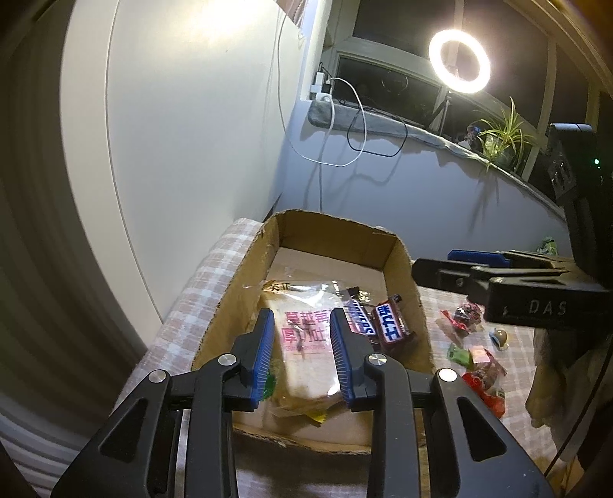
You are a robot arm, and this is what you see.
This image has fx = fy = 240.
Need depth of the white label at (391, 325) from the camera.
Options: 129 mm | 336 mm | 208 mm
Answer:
208 mm
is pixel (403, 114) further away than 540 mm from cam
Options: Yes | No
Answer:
Yes
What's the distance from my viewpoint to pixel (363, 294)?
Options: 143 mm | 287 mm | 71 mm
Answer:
287 mm
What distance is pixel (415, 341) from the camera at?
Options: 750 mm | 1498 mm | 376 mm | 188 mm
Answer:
188 mm
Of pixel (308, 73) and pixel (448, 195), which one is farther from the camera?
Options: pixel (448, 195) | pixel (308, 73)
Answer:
pixel (448, 195)
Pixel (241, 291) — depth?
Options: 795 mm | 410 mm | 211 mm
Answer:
211 mm
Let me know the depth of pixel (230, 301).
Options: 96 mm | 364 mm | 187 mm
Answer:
187 mm
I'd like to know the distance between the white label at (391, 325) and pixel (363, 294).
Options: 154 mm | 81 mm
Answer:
81 mm
